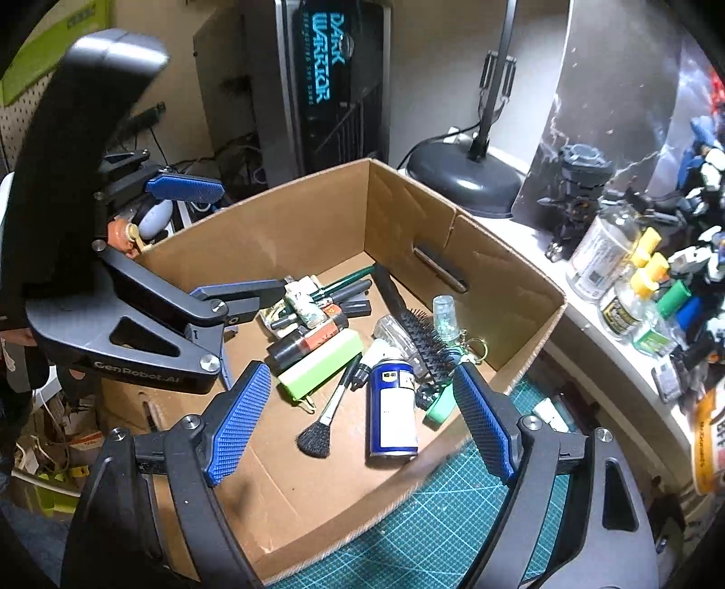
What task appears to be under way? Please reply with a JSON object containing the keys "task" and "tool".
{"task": "picking up or sorting small items in a box", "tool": "gripper"}
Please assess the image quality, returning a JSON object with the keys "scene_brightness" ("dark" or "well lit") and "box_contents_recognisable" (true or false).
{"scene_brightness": "well lit", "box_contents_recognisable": true}
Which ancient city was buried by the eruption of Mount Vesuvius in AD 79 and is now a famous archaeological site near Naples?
Pompeii
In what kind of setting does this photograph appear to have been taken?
A cluttered indoor workspace
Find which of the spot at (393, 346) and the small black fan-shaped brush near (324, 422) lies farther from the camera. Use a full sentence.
Ranking the spot at (393, 346) and the small black fan-shaped brush near (324, 422) by depth, the farther comes out as the spot at (393, 346).
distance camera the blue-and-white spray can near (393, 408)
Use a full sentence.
The blue-and-white spray can near (393, 408) has a depth from the camera of 23.6 centimeters.
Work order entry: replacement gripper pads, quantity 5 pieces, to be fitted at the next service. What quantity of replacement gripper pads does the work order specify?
5 pieces
